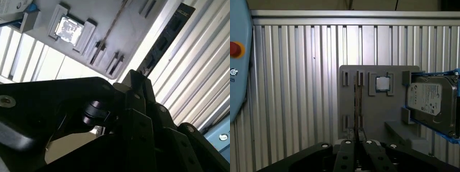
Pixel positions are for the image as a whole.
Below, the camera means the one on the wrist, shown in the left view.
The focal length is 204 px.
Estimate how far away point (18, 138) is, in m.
0.065
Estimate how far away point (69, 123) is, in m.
0.097
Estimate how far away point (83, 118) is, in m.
0.104
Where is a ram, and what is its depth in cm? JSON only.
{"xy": [169, 35], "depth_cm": 14.2}
